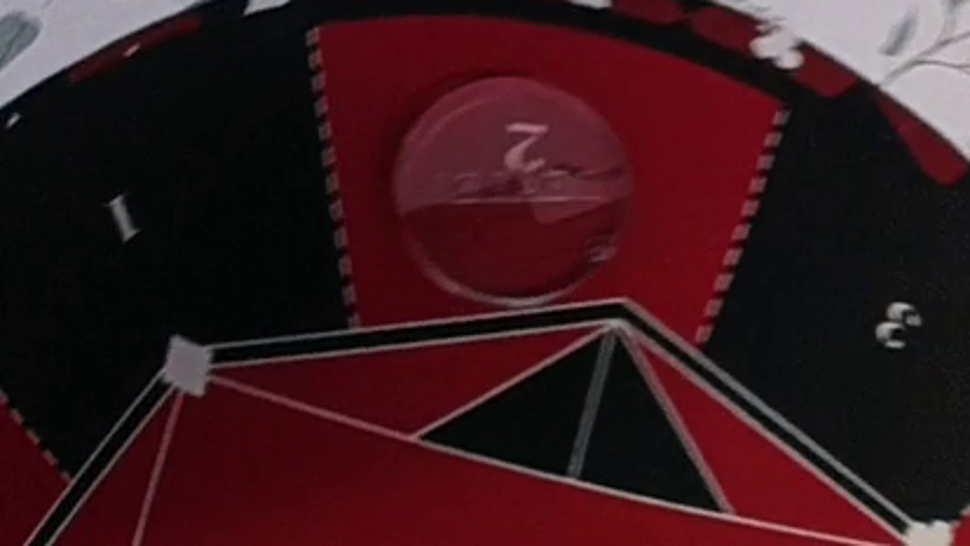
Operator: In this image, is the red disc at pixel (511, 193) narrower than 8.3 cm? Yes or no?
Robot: Yes
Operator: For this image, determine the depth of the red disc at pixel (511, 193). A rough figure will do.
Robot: ~20 cm
